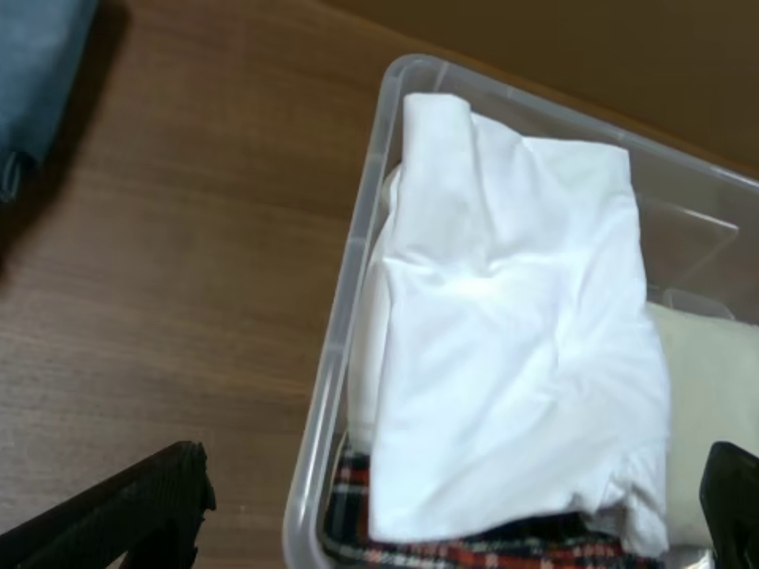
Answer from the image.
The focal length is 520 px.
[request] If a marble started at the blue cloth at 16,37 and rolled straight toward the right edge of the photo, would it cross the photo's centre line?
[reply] yes
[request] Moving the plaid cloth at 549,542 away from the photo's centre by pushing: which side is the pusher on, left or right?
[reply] left
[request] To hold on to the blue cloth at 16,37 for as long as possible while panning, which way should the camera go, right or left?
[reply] left
